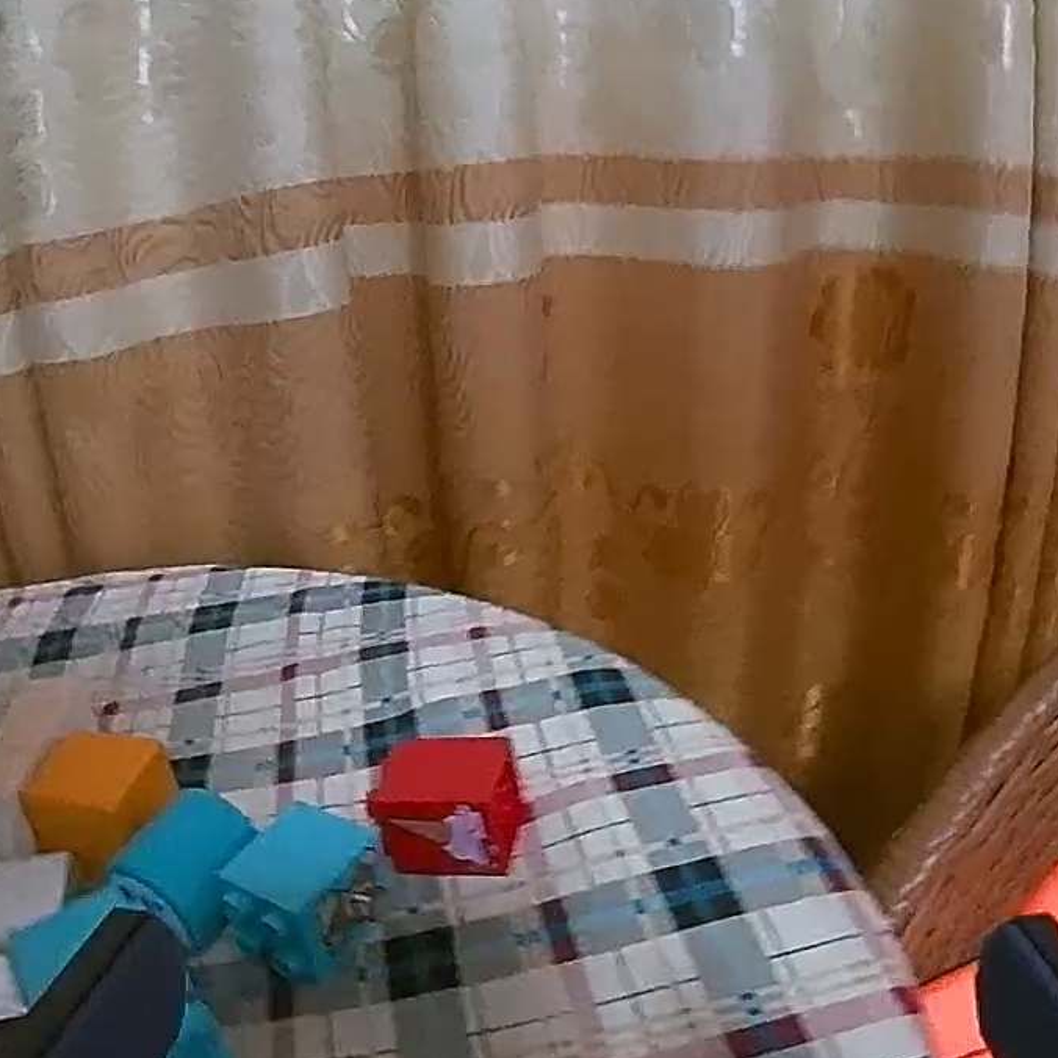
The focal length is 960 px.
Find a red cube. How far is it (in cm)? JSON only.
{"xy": [449, 795], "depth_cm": 28.1}
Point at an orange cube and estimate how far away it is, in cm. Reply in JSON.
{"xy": [93, 789], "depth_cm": 27.7}
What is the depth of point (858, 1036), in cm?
22.3
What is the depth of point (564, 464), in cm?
61.2
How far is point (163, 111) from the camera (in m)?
0.405
